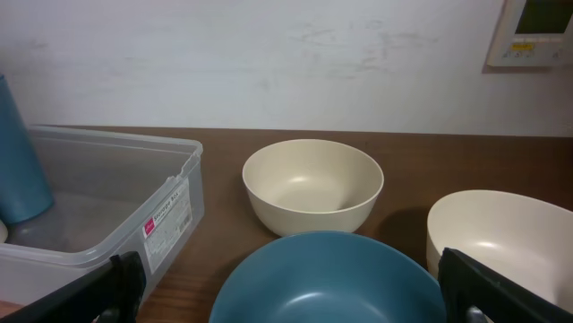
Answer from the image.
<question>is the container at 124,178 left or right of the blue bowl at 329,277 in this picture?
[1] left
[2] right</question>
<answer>1</answer>
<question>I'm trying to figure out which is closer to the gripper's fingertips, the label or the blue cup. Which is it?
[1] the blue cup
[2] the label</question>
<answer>2</answer>
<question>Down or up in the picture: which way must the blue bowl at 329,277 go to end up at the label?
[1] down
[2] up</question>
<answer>2</answer>
